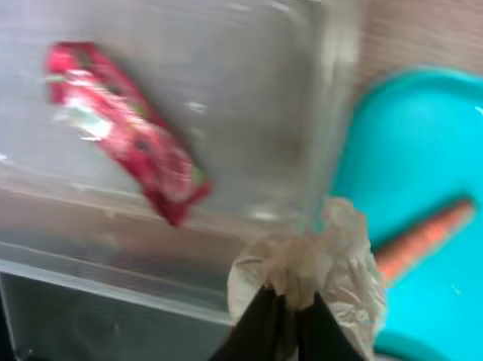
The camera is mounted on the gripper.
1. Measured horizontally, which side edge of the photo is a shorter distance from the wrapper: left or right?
Left.
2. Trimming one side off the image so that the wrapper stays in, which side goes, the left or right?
Right.
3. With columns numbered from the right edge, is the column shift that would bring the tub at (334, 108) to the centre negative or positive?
Positive.
